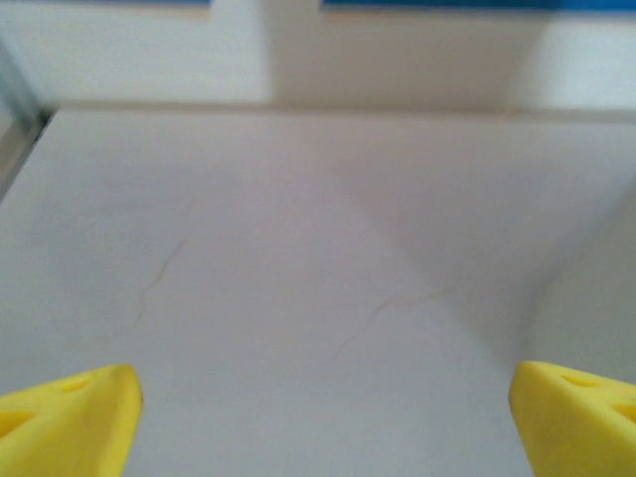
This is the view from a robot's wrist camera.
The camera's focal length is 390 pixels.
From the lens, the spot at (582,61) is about 51 cm away.
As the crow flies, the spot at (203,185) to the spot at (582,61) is 52 cm.
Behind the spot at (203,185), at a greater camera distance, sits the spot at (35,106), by 7 cm.
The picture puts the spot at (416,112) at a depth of 56 cm.
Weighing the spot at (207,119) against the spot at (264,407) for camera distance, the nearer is the spot at (264,407).
